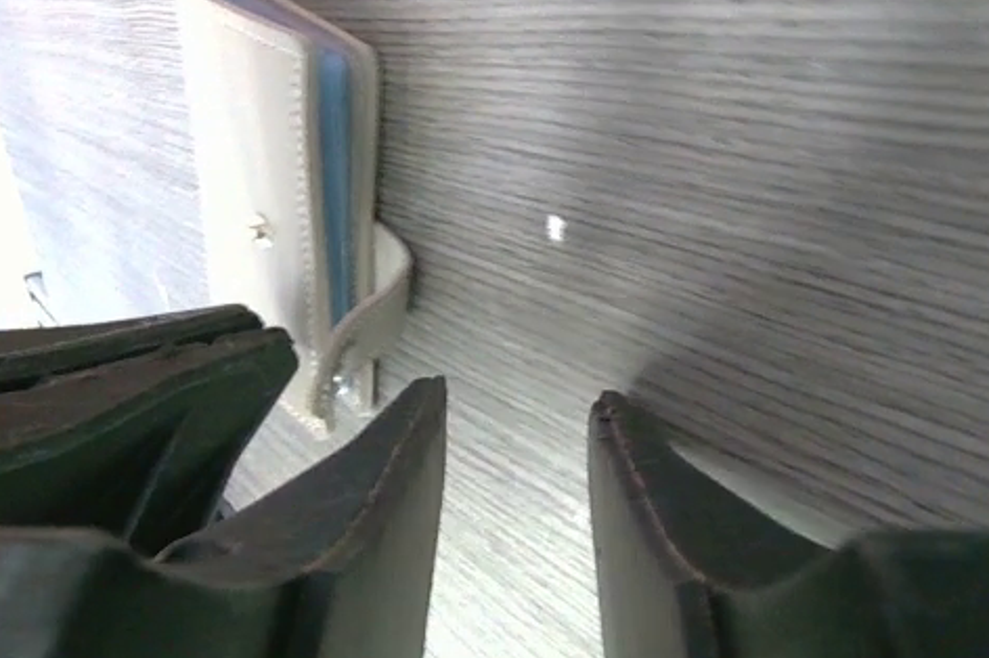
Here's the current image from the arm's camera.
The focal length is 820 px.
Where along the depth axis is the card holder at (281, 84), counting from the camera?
~0.172 meters
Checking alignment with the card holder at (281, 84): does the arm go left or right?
left
